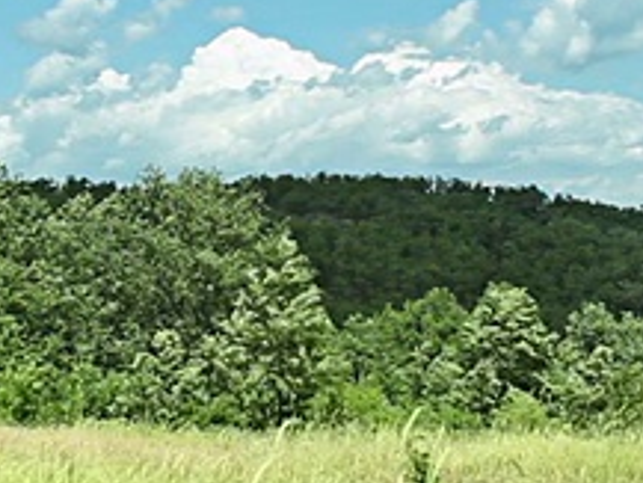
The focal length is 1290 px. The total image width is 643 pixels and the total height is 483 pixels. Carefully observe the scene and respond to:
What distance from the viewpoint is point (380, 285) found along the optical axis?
67.2 m

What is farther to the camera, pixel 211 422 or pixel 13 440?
pixel 211 422

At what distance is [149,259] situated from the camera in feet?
141

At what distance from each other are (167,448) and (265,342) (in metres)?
14.6

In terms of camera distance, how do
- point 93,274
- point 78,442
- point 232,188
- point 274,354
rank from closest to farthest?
point 78,442, point 274,354, point 93,274, point 232,188

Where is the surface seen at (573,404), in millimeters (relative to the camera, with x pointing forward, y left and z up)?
(35245, -6423, -4245)

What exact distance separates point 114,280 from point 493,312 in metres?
11.8

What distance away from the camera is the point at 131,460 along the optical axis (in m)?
12.6

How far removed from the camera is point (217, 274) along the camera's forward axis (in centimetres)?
4308

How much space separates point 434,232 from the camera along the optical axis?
8203 centimetres

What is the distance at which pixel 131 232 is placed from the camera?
44.4m

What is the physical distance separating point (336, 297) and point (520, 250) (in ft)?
62.2

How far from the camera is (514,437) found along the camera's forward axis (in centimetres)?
1893

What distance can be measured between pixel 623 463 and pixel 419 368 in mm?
27670

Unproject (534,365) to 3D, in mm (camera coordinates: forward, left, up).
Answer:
(38782, -6011, -3586)

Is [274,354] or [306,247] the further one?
[306,247]

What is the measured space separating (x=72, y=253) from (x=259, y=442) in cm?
2513

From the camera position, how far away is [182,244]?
146 ft

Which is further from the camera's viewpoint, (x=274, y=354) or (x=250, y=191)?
(x=250, y=191)

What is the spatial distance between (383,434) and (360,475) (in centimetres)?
455

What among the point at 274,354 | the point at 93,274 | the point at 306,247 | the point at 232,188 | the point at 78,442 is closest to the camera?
the point at 78,442

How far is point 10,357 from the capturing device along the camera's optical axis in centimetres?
2978

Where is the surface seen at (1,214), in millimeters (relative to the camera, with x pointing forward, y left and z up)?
(42927, 10863, 901)
